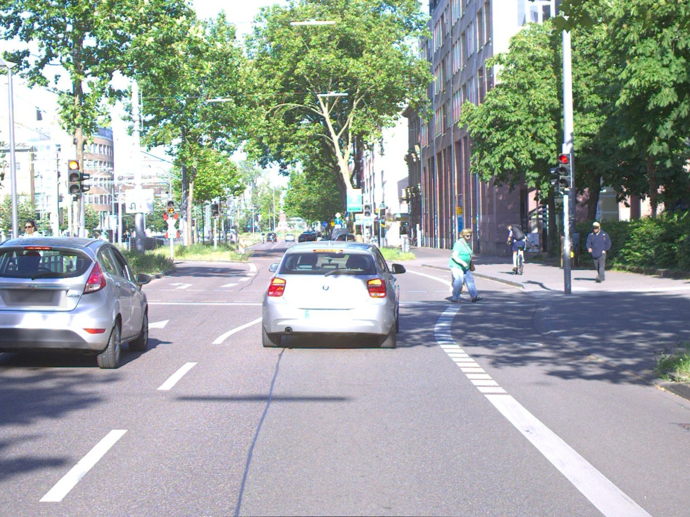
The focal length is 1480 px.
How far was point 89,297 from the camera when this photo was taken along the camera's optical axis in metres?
15.6

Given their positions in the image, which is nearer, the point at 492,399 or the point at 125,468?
the point at 125,468

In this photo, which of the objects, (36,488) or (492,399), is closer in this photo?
(36,488)

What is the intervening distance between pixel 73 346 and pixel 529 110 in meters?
40.9

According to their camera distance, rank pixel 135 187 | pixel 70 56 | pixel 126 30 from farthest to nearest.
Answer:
pixel 135 187 → pixel 70 56 → pixel 126 30

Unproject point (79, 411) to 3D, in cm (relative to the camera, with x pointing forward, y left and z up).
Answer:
(1271, 229, -131)

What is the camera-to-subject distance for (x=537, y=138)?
2172 inches

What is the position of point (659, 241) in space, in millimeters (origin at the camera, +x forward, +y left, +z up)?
(43979, -9332, 501)

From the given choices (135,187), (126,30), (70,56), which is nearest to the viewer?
(126,30)

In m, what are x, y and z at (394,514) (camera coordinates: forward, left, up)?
(8.11, -0.27, -1.40)

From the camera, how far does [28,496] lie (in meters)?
8.61

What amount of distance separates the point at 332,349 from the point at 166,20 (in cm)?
2181

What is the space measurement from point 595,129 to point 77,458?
47.0m

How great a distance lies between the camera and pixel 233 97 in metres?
77.6

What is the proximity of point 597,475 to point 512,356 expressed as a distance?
9.24m

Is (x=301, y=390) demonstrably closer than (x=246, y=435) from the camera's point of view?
No

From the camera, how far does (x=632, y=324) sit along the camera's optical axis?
23.4 metres

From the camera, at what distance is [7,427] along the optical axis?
37.9 ft

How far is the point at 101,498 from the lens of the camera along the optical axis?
8508 mm

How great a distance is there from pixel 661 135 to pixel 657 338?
24.7 metres

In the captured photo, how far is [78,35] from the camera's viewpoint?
3794 centimetres

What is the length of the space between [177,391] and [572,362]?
19.0ft

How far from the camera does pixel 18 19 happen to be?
37.8m
